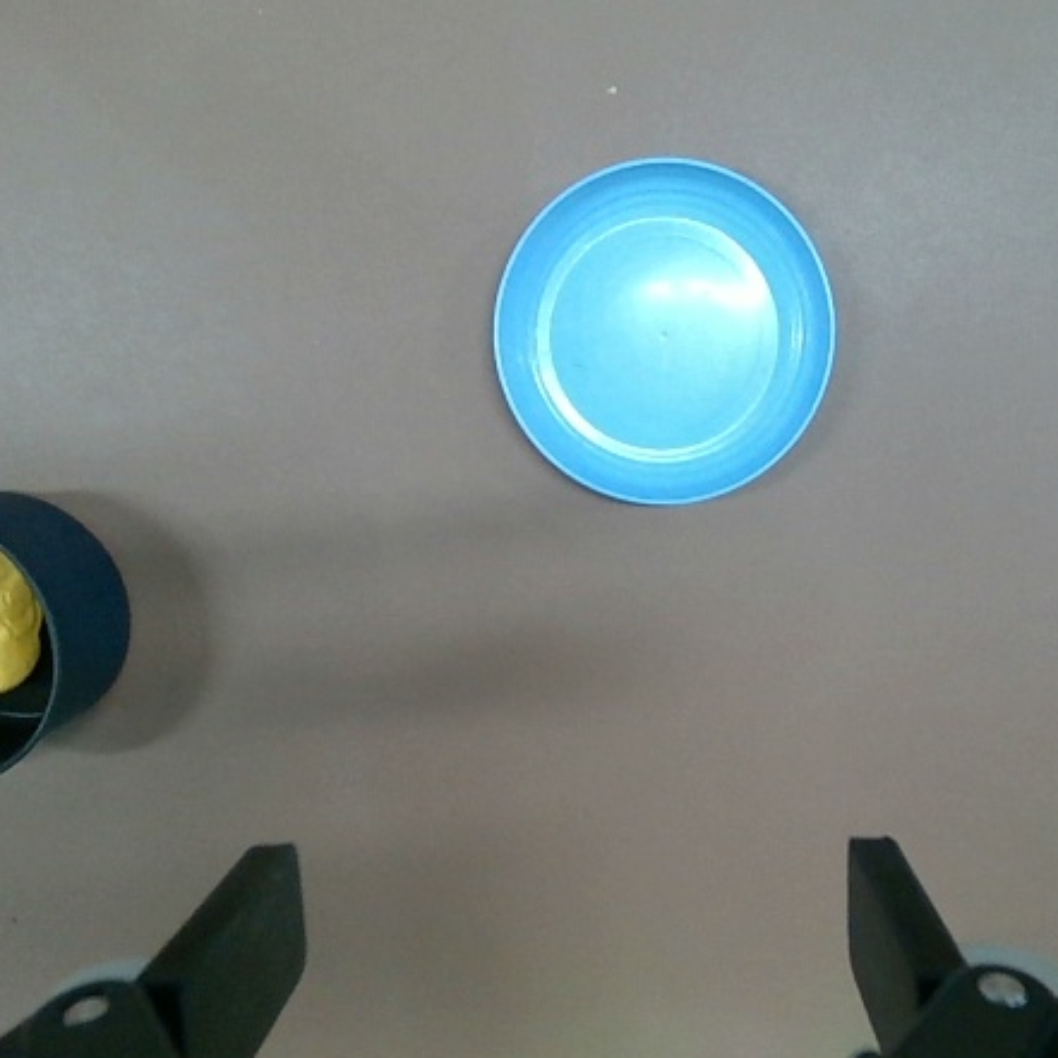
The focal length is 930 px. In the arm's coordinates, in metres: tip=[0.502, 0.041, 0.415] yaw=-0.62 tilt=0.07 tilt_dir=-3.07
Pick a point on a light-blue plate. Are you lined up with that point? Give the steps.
Light-blue plate: at (665, 303)
Going straight down, the gripper lands at: (648, 505)
Offset right in the picture ≈ 0.012 m
Offset up in the picture ≈ 0.122 m
Picture right, in the arm's axes = (cos(yaw), sin(yaw)) = (cos(-0.62), sin(-0.62)) = (0.814, -0.581)
Picture up, in the arm's axes = (-sin(yaw), cos(yaw)) = (0.581, 0.814)
Move = offset right × picture right + offset up × picture up = 0.012 × (0.814, -0.581) + 0.122 × (0.581, 0.814) = (0.081, 0.092) m
Target = tip + move = (0.502, 0.041) + (0.081, 0.092) = (0.583, 0.133) m
Length of the move = √(0.081² + 0.092²) = 0.123 m
Lined up (within 0.02 m)? 0.123 ≥ 0.02, so no
